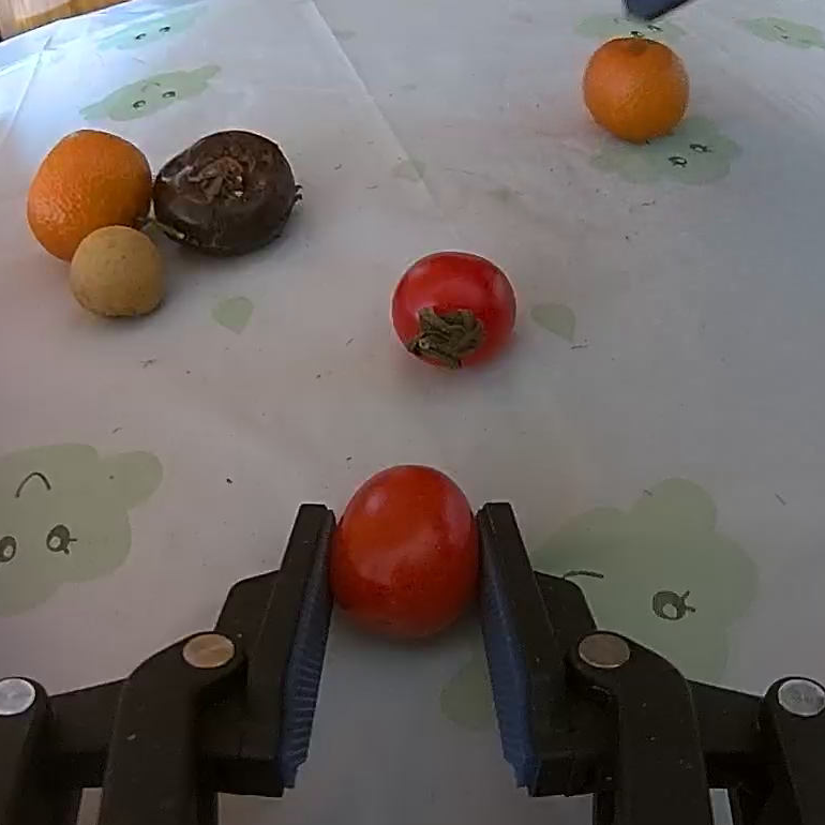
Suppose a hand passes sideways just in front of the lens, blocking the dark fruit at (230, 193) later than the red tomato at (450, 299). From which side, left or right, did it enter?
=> right
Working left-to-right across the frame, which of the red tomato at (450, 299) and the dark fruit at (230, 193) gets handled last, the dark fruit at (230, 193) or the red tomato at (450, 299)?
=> the red tomato
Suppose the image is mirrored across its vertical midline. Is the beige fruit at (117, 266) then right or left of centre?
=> right
